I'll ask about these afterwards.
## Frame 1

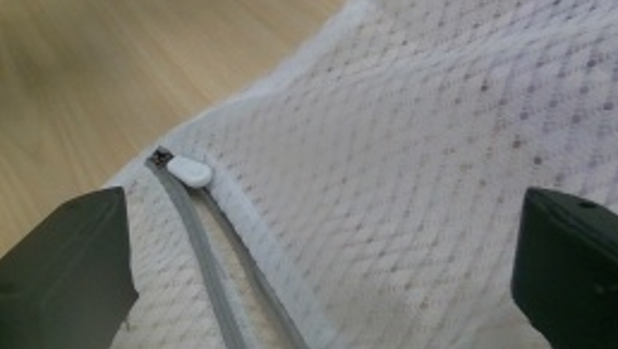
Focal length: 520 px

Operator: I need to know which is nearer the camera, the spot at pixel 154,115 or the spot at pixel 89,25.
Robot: spot at pixel 154,115
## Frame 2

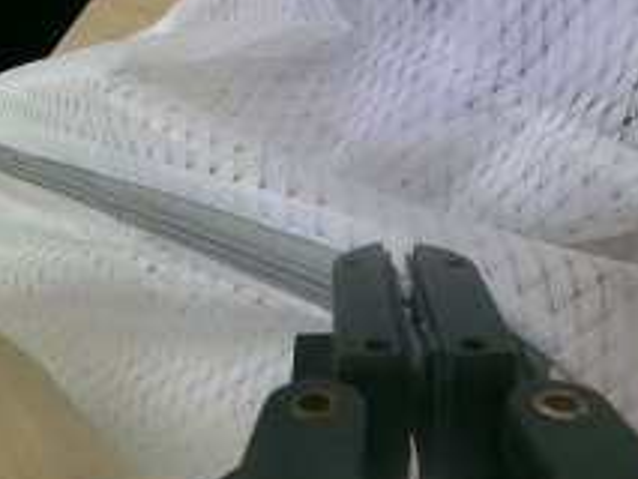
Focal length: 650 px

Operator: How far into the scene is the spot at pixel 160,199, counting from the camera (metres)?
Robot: 0.166
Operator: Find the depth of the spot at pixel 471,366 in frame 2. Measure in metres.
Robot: 0.074
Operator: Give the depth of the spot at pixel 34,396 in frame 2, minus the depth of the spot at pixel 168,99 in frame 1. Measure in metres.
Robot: 0.066
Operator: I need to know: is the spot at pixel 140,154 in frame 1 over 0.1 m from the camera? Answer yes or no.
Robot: yes
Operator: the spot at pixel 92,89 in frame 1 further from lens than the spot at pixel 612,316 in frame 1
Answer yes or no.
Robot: yes
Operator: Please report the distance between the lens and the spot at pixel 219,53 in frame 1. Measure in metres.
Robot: 0.240
